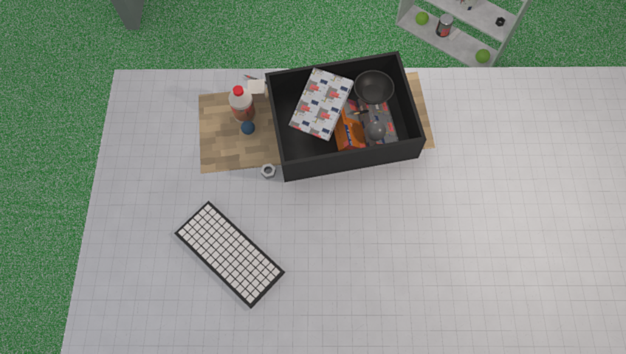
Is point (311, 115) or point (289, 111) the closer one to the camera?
point (311, 115)

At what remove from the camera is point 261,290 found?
1273mm

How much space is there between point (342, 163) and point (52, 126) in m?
1.811

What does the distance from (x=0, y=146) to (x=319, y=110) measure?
191.6 centimetres

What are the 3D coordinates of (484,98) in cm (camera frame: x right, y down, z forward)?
(53.2, -24.4, 150.6)

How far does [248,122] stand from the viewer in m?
1.438

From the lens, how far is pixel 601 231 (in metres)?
1.338

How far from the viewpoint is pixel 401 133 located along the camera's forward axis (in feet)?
4.785

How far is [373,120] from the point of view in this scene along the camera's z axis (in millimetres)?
1395

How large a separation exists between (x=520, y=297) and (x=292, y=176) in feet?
2.259

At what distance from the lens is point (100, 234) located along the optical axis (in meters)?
1.355

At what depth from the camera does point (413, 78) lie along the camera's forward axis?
1537 mm

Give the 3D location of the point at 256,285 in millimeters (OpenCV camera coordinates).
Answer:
(-148, 286, 1278)

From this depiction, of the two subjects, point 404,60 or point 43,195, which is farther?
point 404,60

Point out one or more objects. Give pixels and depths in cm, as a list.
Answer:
- book (321, 104): 135.6 cm
- bottle (242, 104): 139.1 cm
- keyboard (229, 254): 131.4 cm
- ball (247, 127): 143.2 cm

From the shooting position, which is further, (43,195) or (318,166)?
(43,195)

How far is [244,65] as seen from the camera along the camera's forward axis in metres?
2.601

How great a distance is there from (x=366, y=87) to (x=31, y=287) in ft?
5.769
